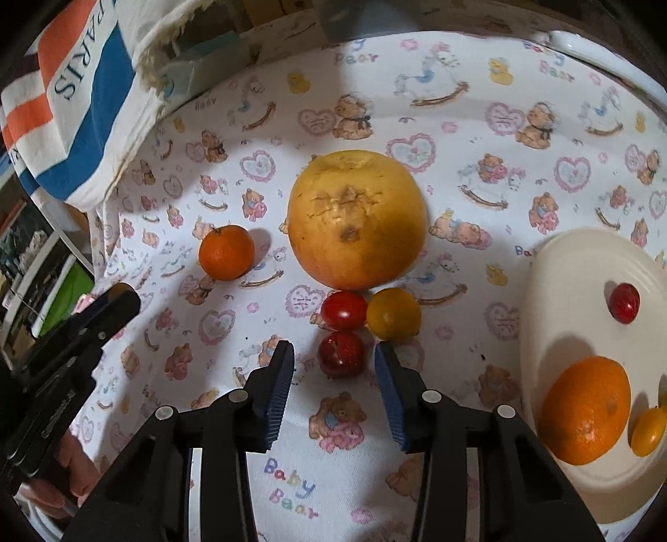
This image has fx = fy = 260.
Q1. Please report the distance between the lens and the red cherry tomato at (344,311).
A1. About 14.1 centimeters.

Q2. Distance, the spot at pixel (323,495) to the big yellow grapefruit at (357,219)?
A2. About 14.0 centimeters, straight-line.

Q3. Where along the depth axis is the big yellow grapefruit at (357,219), counting from the camera?
A3. That's 11.9 centimeters.

Q4. Of the two, the spot at pixel (189,137) and the spot at pixel (323,495), which one is farther back?
A4. I think the spot at pixel (189,137).

Q5. Depth reading at the spot at pixel (361,71)?
A5. I'd estimate 12.0 centimeters.

Q6. Is the spot at pixel (143,392) or the spot at pixel (356,443) the nearer one?
A6. It's the spot at pixel (356,443).

